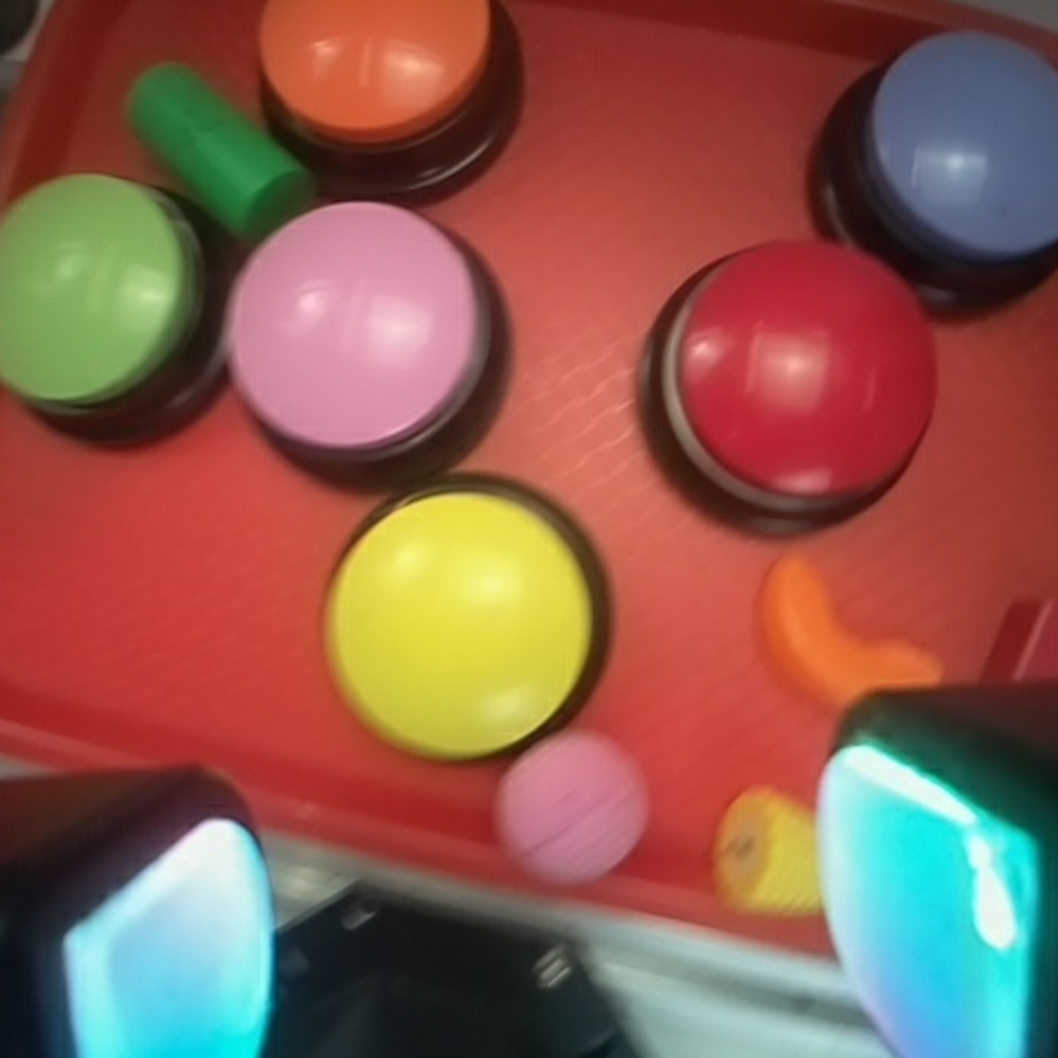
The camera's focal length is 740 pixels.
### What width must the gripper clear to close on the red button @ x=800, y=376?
7.3 centimetres.

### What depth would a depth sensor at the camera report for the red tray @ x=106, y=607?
23.6 centimetres.

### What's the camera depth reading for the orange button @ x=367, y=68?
20.8 centimetres.

